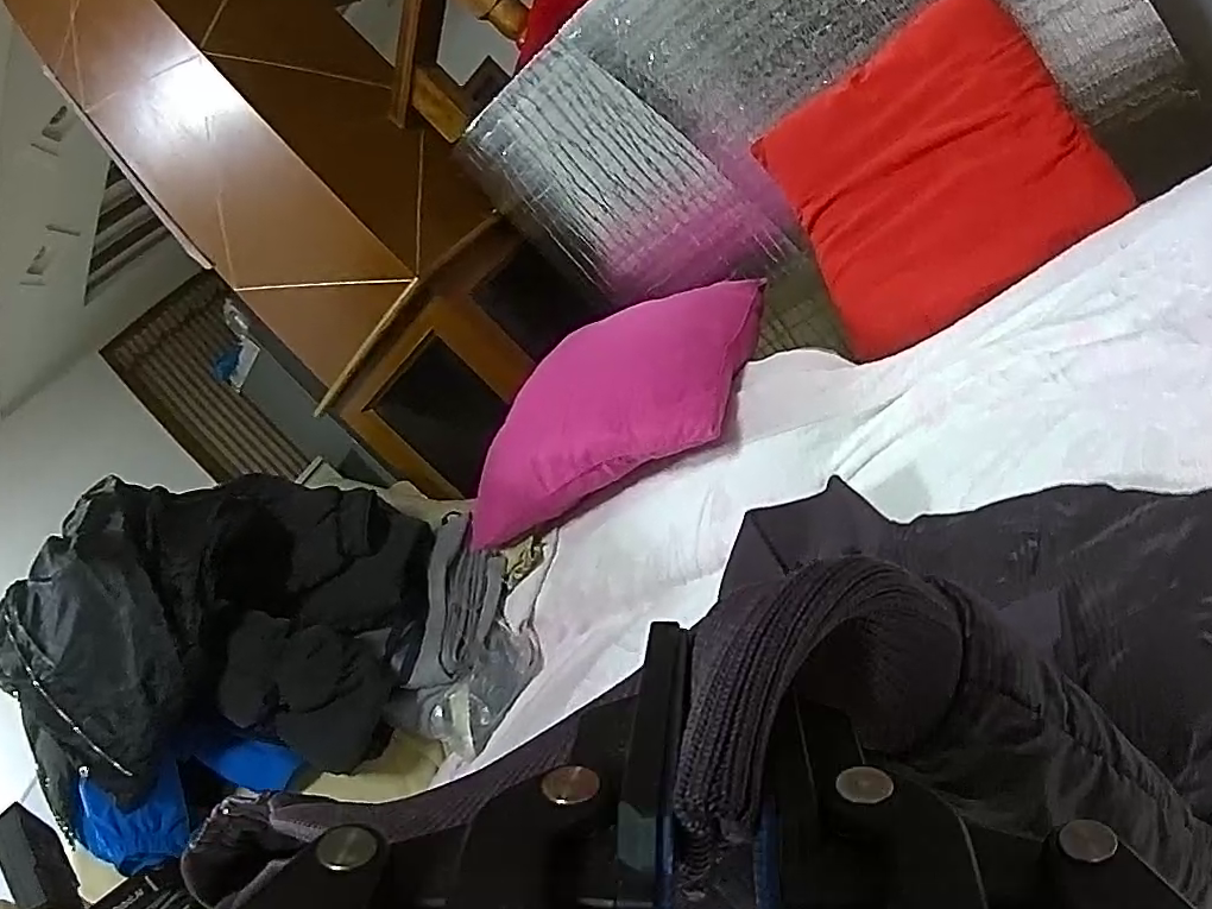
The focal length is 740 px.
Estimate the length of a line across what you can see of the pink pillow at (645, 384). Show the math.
Real size ≈ 37.3 cm
Opposite edges: (485, 465), (757, 329)
Apparent size = √((757 − 485)² + (465 − 329)²) = 304 px
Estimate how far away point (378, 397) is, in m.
1.189
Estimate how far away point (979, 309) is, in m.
0.722
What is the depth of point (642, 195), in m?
1.059
